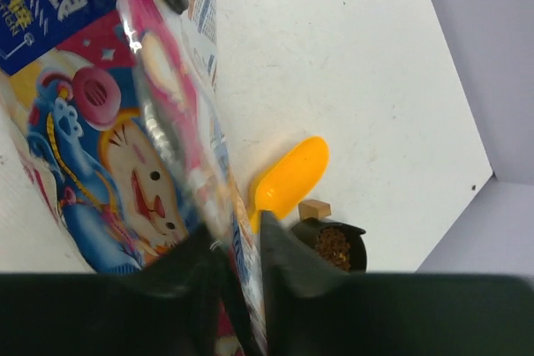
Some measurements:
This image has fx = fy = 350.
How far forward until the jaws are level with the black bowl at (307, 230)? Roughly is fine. about 15 cm
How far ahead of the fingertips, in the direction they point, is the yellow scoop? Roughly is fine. about 17 cm
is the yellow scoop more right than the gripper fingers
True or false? true
